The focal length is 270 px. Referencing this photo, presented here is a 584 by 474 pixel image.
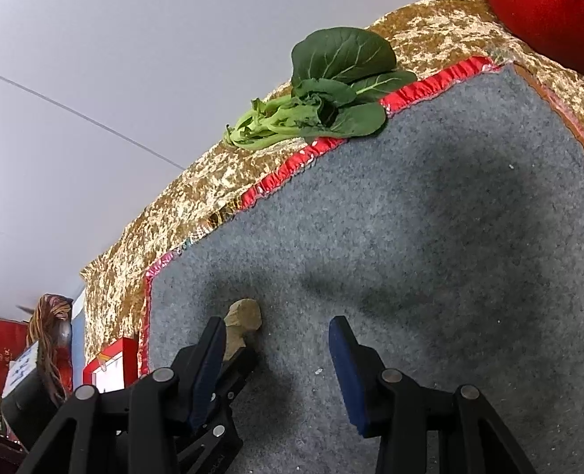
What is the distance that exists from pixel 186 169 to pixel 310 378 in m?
0.299

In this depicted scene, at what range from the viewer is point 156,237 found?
1.071 feet

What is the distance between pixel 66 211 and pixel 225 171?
1.077 feet

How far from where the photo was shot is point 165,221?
321 mm

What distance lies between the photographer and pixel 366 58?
0.489 feet

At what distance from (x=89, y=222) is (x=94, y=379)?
0.299 meters

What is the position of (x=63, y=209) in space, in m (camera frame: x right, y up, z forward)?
(-0.383, 0.056, 0.340)

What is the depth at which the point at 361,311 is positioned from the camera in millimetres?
144

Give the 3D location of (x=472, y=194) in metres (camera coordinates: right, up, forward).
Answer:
(0.095, 0.024, 0.119)

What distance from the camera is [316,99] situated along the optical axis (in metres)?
0.166

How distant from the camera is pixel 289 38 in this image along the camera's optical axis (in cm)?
22.2

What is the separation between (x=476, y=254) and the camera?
0.370 feet

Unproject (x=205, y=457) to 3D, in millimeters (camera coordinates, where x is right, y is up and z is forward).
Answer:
(-39, -103, 92)

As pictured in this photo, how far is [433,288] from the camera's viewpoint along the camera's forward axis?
0.123 meters

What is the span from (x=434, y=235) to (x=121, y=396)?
15.3 centimetres

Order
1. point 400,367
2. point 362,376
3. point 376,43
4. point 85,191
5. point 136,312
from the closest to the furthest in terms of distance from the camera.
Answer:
point 362,376, point 400,367, point 376,43, point 136,312, point 85,191

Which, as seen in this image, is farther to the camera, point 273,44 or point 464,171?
point 273,44

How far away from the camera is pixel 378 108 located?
15.6 centimetres

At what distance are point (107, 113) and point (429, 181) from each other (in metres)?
0.329

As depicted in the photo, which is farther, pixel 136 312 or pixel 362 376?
pixel 136 312

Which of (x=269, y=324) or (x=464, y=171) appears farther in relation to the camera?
(x=269, y=324)

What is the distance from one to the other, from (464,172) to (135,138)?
1.114ft

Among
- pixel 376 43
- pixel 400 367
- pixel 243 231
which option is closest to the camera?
pixel 400 367
